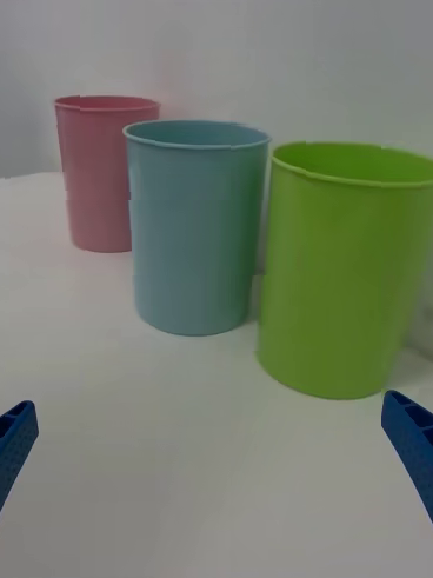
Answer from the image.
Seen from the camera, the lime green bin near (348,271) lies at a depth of 40 centimetres.
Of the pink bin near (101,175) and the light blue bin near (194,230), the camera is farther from the pink bin.
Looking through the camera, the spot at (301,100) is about 56 centimetres away.
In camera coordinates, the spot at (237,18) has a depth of 60 centimetres.
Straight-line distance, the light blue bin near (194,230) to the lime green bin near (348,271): 17 centimetres.
